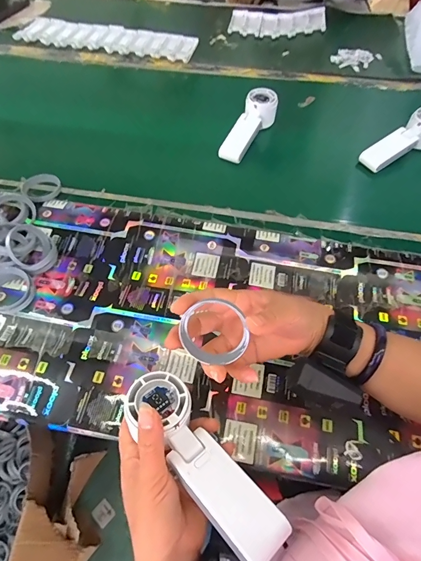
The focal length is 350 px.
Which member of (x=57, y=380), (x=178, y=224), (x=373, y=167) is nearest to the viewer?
(x=57, y=380)

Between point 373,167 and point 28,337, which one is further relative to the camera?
point 373,167

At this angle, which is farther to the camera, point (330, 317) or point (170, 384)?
point (330, 317)

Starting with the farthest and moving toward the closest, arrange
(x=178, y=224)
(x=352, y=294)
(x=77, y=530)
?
(x=77, y=530), (x=178, y=224), (x=352, y=294)

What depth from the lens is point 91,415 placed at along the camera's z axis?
1.261ft

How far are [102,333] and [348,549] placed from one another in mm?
327

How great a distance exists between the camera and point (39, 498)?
0.75 meters

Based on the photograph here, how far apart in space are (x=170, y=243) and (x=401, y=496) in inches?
15.22

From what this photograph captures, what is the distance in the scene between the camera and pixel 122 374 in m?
0.41

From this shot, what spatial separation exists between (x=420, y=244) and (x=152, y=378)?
1.417 ft

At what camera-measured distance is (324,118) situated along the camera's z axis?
0.79 metres

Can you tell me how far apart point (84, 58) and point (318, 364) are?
85.1 cm

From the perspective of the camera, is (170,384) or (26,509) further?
(26,509)

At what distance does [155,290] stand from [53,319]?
134mm

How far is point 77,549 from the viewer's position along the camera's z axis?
30.49 inches

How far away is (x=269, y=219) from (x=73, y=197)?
1.039 feet

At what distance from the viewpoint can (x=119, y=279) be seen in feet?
1.58

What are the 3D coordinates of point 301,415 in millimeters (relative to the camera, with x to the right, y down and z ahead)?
(102, 151, 388)

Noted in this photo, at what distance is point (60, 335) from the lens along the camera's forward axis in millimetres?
434

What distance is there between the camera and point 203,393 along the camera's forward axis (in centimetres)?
39.9

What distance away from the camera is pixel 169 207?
54.7 centimetres

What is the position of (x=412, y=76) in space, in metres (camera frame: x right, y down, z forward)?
(0.432, -0.436, 0.741)

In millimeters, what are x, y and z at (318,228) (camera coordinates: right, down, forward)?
(165, -79, 529)
